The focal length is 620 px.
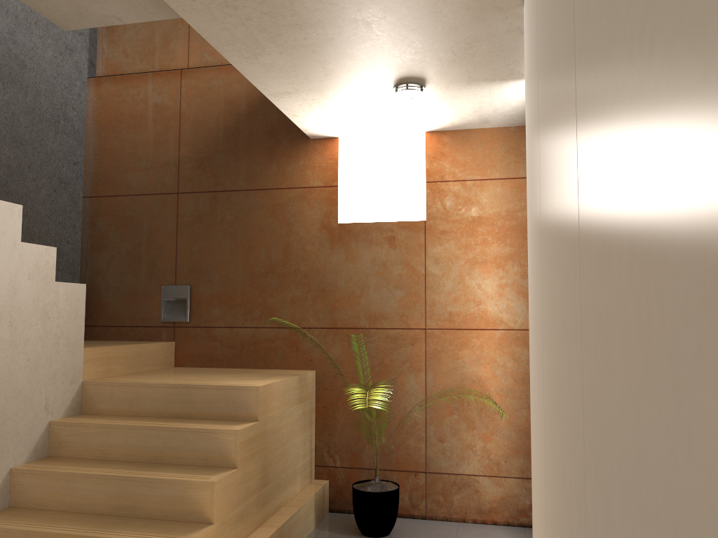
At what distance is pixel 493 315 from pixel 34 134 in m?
3.31

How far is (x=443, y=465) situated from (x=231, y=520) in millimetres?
1575

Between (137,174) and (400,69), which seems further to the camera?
(137,174)

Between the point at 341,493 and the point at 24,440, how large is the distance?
1.96m

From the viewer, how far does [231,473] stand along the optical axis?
2.88 meters

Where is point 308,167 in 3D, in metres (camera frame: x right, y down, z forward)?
(-0.35, -0.71, 4.32)

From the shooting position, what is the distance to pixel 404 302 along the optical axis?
4100 millimetres

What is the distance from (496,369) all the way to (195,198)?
95.3 inches

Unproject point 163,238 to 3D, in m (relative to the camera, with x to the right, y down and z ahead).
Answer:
(-1.42, -0.22, 4.53)

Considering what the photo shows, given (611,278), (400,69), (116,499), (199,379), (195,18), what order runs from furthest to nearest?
(199,379)
(400,69)
(116,499)
(195,18)
(611,278)

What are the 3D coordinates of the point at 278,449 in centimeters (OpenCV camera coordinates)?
(-45, 101, 349)

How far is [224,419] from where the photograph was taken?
3.26m

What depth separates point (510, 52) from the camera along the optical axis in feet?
9.54

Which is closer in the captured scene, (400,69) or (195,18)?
(195,18)

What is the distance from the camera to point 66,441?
317cm

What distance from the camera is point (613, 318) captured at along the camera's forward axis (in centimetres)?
58

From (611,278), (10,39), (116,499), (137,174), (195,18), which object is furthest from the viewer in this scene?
(137,174)

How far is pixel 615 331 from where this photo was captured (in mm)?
576

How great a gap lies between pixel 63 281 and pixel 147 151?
1121mm

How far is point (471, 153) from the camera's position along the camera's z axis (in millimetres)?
4076

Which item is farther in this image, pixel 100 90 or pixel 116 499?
pixel 100 90

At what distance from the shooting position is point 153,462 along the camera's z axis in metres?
3.06

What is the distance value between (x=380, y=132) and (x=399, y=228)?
0.66 meters
